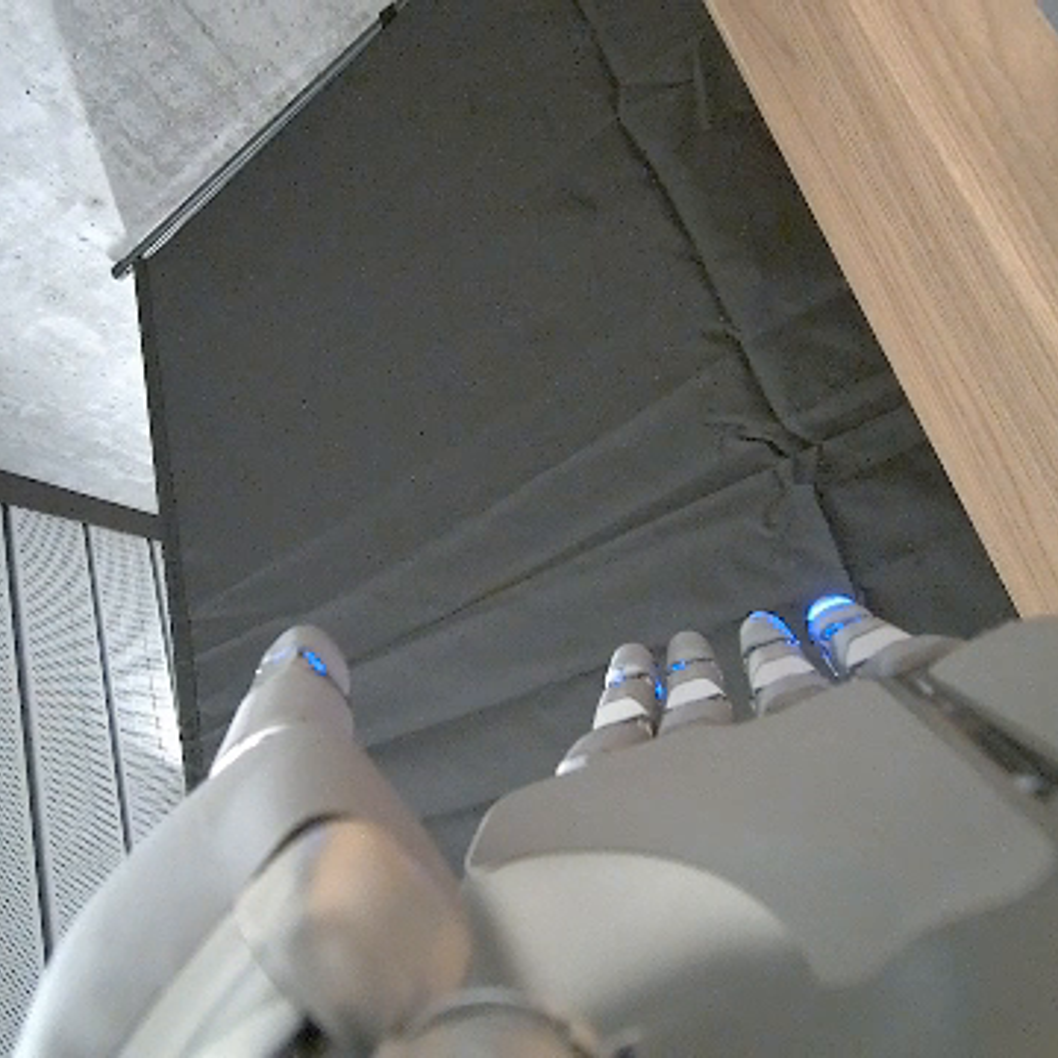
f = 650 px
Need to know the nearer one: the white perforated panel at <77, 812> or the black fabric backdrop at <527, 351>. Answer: the black fabric backdrop
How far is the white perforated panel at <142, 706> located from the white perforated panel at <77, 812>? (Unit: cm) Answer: 29 centimetres
